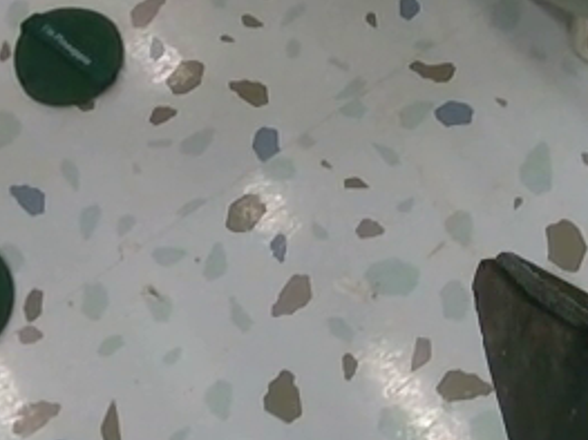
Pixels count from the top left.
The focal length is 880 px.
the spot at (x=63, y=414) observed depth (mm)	354
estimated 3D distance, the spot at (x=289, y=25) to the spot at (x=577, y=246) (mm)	157
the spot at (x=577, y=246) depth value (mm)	361
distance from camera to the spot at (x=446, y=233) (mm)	366
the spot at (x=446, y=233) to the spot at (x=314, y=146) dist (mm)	67
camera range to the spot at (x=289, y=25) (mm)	399
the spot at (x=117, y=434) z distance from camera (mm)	350
